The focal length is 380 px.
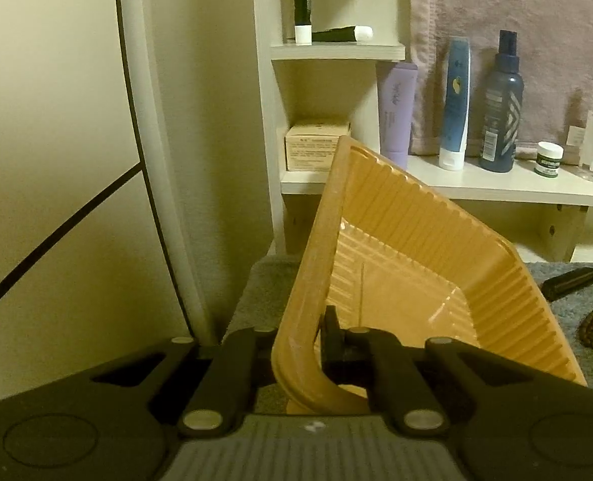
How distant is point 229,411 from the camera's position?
0.062 m

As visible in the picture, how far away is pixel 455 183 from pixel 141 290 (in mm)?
380

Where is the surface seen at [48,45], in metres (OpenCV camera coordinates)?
(-0.217, -0.164, 0.235)

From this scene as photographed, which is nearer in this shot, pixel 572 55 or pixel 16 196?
pixel 16 196

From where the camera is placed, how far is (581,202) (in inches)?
12.11

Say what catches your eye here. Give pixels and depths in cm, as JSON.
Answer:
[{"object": "tray", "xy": [425, 255], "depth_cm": 33.6}]

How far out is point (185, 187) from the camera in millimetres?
484

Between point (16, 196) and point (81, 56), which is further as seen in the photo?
point (81, 56)

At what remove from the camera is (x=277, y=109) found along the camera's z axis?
0.327 m

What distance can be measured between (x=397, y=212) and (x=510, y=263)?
12.4cm

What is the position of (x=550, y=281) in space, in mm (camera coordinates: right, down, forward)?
(261, 46, 318)

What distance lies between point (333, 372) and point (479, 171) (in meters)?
0.337

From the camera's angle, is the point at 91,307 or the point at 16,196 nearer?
the point at 16,196

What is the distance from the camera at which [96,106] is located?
12.54 inches

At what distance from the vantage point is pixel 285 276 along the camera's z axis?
0.377m

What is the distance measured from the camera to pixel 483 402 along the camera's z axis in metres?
0.060

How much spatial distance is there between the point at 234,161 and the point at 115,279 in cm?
20.6

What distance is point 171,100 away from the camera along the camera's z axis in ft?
1.382
